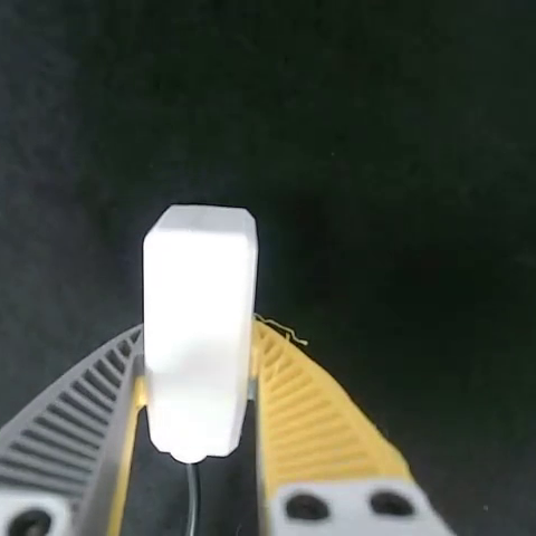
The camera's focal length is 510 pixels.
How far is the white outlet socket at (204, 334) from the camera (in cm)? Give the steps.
Physical span: about 2.2 cm
Endpoints: (144, 334), (251, 334)
Span in the image = 251 - 144 = 107 px
Depth = focal length * physical span / span in the image = 510 * 2.2 / 107 = 10.5 cm
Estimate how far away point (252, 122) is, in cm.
11.0
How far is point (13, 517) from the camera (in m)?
0.07
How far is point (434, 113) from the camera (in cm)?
10.9
